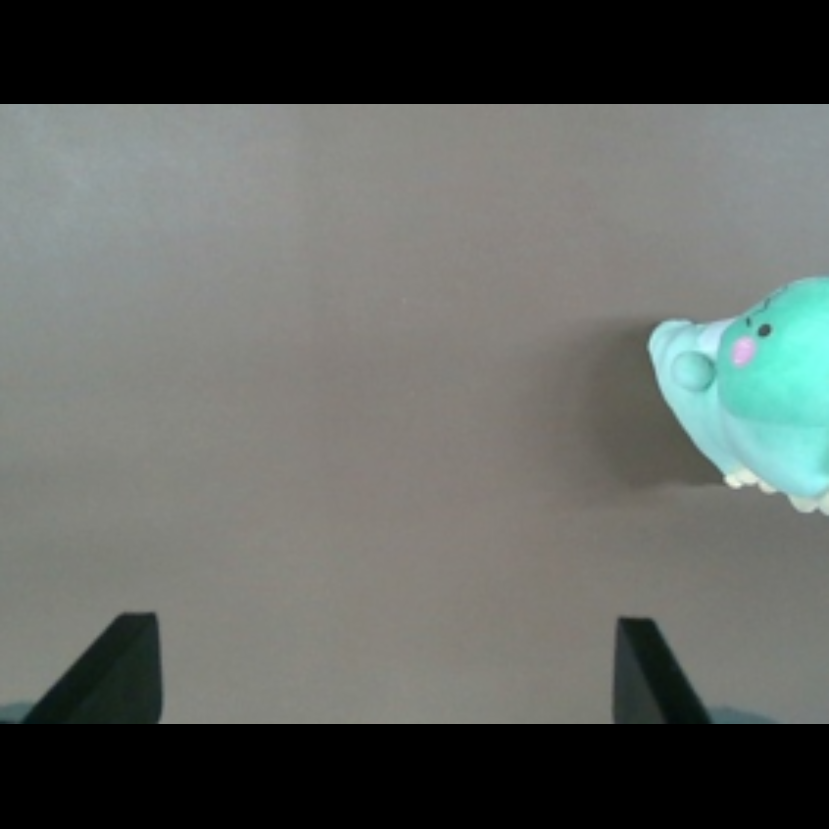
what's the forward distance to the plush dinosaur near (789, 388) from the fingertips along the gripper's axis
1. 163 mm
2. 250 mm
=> 2
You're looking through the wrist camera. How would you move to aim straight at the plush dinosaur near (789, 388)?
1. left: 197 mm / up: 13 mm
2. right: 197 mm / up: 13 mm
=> 2
